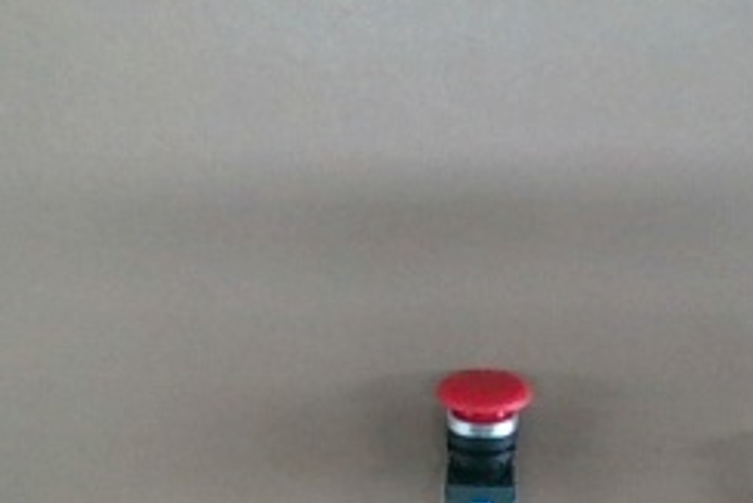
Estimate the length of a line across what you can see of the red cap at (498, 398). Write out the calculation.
Actual size ~ 3.7 cm
Endpoints: (439, 398), (532, 398)
Size in the image = 532 - 439 = 93 px
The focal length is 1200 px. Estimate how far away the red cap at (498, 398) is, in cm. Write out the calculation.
Depth = focal length * actual size / size in the image = 1200 * 3.7 / 93 = 47.7 cm
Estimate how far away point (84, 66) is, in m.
0.481
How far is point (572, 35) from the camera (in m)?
0.471
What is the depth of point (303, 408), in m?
0.512
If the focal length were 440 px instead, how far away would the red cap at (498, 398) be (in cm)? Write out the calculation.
Depth = focal length * actual size / size in the image = 440 * 3.7 / 93 = 17.5 cm
